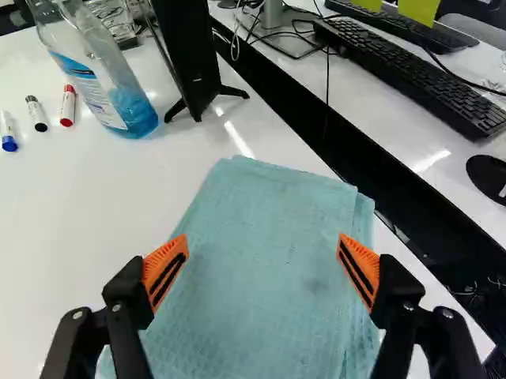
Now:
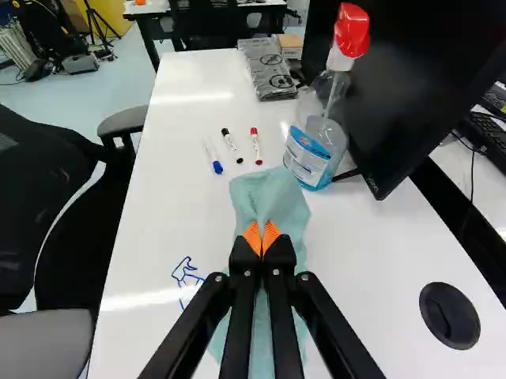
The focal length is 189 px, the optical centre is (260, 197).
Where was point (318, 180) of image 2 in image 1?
[120, 117]
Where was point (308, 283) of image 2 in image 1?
on the gripper
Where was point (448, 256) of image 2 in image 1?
[297, 165]
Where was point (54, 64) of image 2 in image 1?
out of view
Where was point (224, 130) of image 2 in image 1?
[28, 98]
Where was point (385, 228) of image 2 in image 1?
[224, 155]
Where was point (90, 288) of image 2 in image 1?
out of view
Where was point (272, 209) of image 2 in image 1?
out of view
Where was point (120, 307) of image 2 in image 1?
out of view
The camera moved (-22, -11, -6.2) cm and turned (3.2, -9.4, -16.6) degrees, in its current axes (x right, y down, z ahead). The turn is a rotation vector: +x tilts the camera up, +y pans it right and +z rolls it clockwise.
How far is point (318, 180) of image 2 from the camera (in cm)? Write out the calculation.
Same point in image 1: (120, 117)
Lens distortion: small
Without the rotation = (120, 117) rotated by (-3.2, 9.4, 16.6) degrees = (189, 107)
Shift in x = 189 − 318 = -129 px
Pixels from centre = 189 − 260 = -71 px
Depth = (focal length × move right − pixels from centre × move ahead) / shift = (189 × (-22) − (-71) × (-6.2)) / (-129) = (-4158 − 440.2) / (-129) = -4598.2 / (-129) = 35.6 cm
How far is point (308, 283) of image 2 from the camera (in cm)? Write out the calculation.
Same point in image 1: it moves with the camera, so can't triangulate
Depth ≈ 11.8 cm
